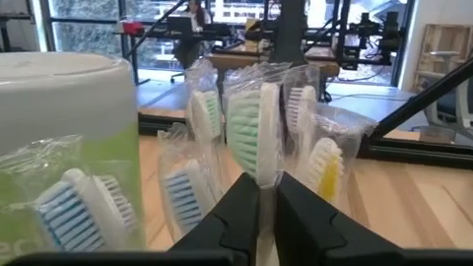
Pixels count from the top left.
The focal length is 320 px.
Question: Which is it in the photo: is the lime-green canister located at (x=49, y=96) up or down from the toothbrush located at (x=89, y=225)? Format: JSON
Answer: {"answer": "up"}

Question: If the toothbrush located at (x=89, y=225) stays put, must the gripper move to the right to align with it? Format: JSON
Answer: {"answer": false}

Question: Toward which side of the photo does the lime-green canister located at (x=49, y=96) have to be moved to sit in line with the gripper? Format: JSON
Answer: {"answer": "right"}

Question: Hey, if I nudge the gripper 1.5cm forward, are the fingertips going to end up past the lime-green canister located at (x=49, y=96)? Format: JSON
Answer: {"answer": false}

